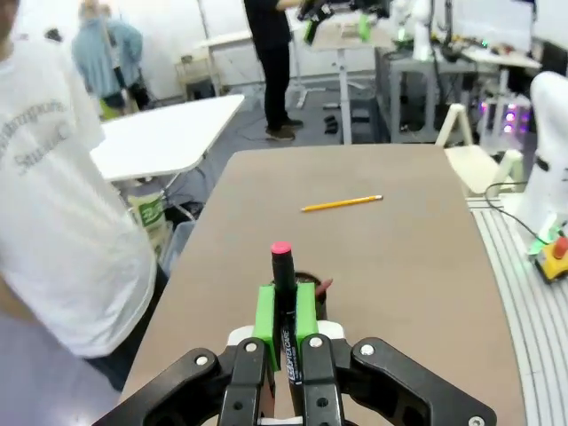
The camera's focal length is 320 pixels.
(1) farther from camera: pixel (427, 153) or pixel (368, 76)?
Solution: Pixel (368, 76)
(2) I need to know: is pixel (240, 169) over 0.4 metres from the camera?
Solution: Yes
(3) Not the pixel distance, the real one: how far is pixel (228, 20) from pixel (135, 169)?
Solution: 3.443 metres
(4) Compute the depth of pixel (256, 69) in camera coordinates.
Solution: 3.771 metres
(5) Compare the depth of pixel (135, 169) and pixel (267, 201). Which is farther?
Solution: Pixel (135, 169)
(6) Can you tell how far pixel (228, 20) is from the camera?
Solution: 3.475 metres
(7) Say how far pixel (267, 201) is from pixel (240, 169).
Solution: 0.171 metres
